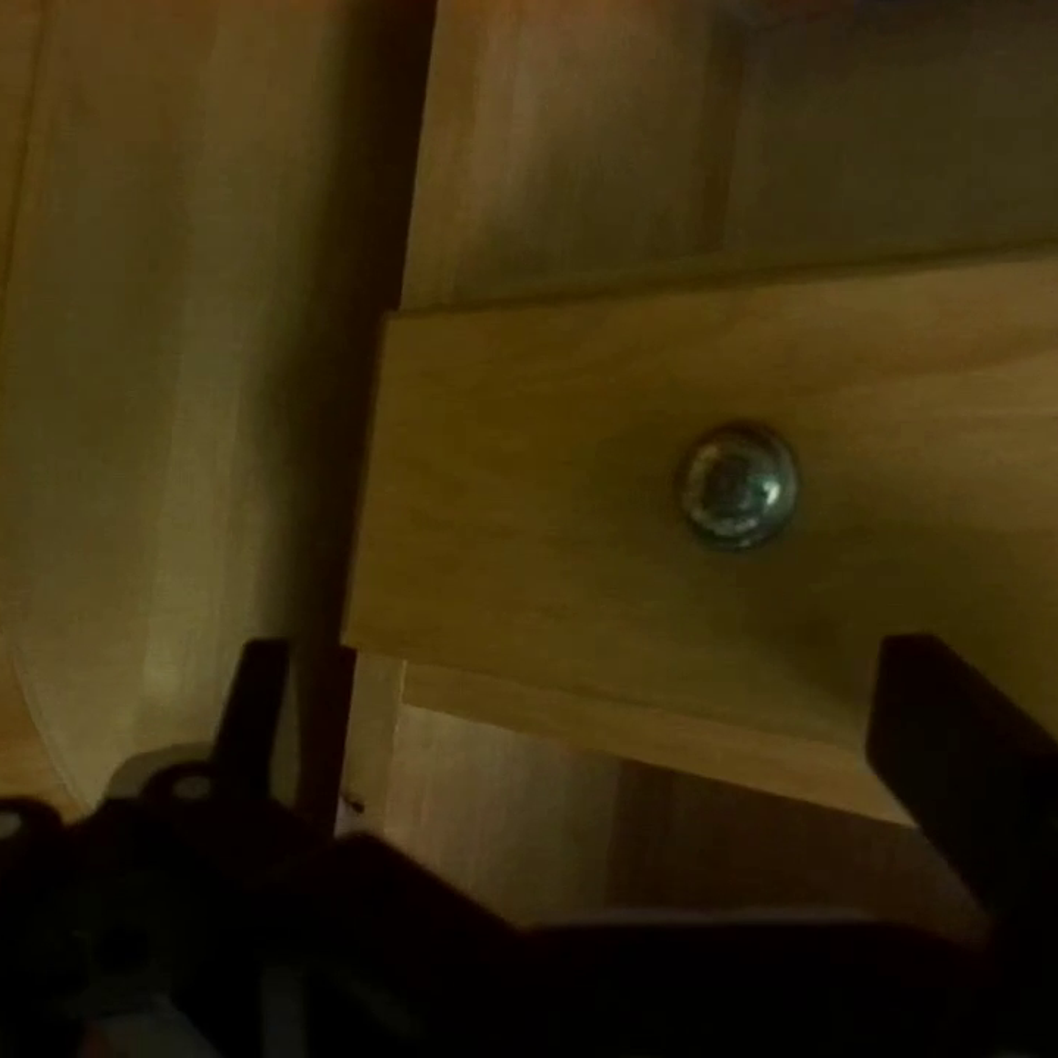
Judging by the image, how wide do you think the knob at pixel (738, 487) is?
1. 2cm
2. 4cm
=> 1
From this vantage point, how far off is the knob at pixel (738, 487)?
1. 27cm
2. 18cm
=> 2
